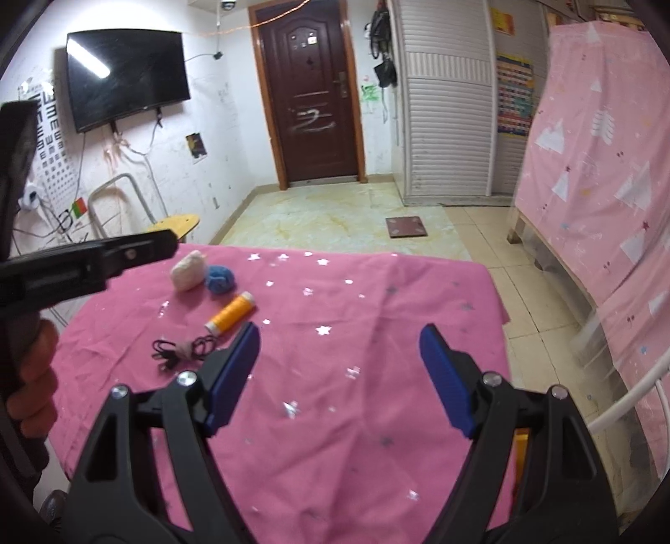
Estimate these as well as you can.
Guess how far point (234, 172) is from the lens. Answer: 85.1 in
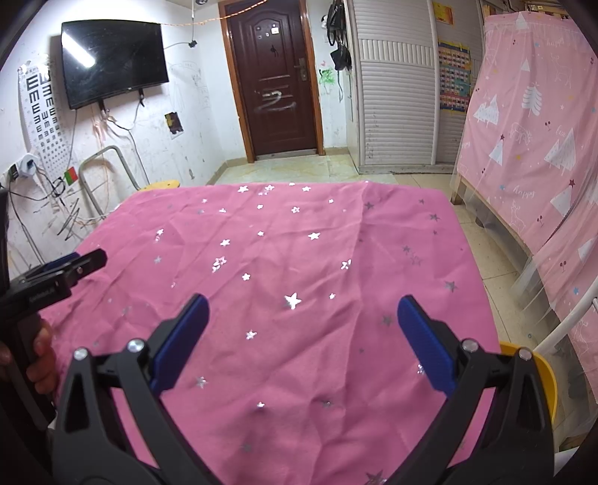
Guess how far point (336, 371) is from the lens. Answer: 4.8 in
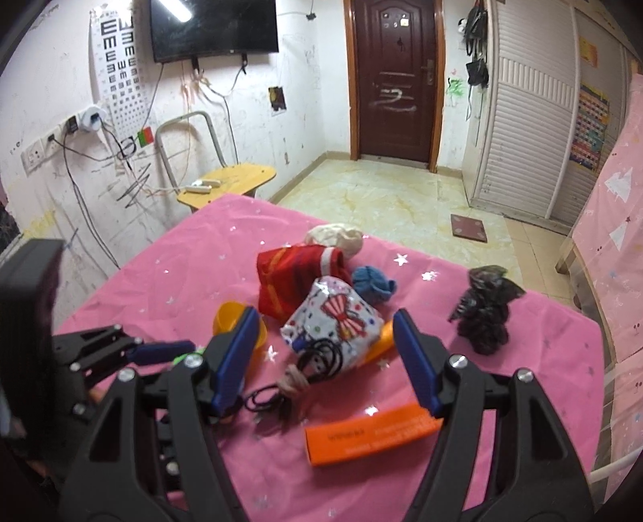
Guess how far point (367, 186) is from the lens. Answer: 79.7 in
